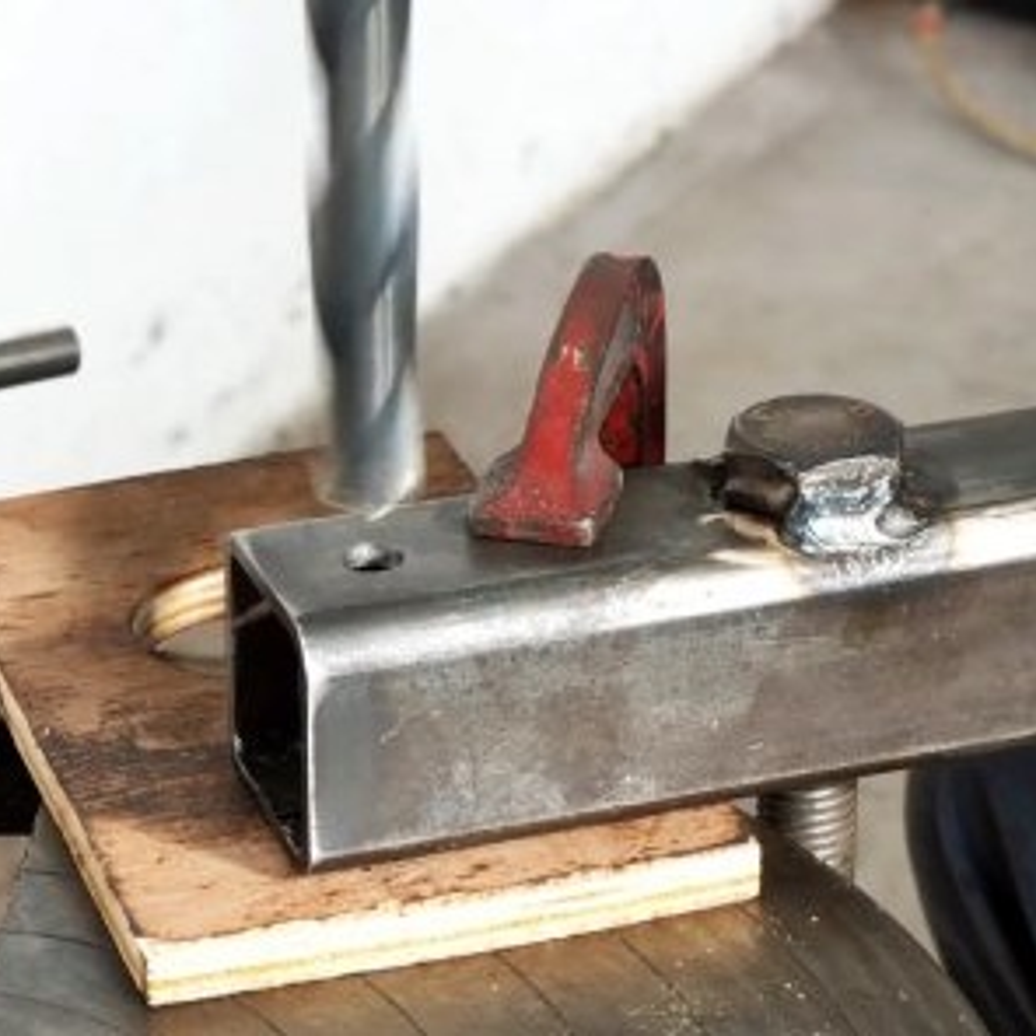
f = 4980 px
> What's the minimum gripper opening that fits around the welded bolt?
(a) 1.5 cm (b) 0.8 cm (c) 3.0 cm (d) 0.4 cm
(c) 3.0 cm
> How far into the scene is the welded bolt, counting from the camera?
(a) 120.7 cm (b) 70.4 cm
(b) 70.4 cm
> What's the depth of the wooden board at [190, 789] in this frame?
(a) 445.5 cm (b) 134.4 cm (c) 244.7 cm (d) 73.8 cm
(d) 73.8 cm
